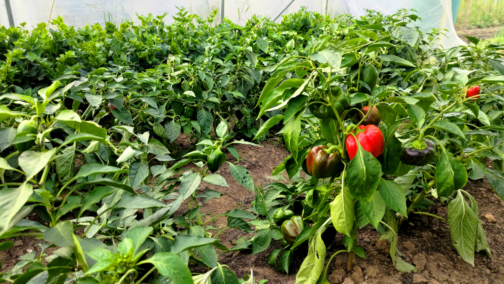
direct distance the ripening pepper seen at [324, 161]–the thick plant stem seen at [353, 244] (centimetres) = 26
closer one (the red bell pepper seen at [366, 141], the thick plant stem seen at [353, 244]) = red bell pepper
the ripening pepper seen at [324, 161] depth from viewpoint (centimetres) = 85
the ripening pepper seen at [324, 161] width (real) (centimetres) = 7
